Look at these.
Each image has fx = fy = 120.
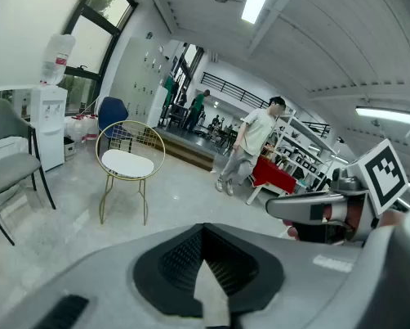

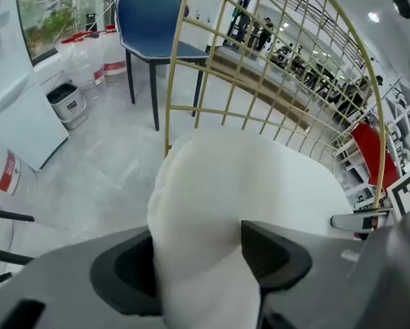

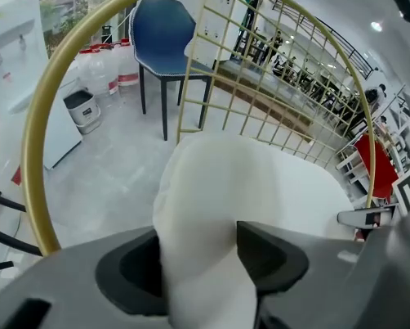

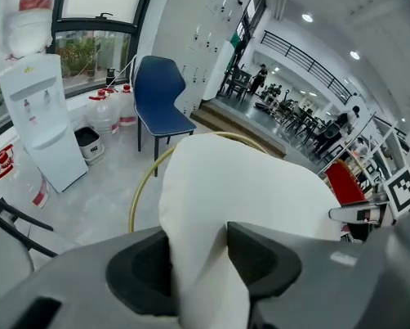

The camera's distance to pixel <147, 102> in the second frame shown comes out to 3 feet.
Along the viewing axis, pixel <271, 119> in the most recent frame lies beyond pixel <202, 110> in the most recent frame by 3 feet.
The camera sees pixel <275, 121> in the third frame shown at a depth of 5 feet.
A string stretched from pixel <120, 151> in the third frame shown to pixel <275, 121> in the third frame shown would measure 6 feet.
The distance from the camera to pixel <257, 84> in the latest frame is 13 feet.
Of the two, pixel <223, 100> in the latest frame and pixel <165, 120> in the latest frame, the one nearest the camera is pixel <165, 120> in the latest frame.
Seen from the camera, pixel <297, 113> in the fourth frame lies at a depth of 10 feet.
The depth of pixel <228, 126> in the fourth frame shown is 7 feet.
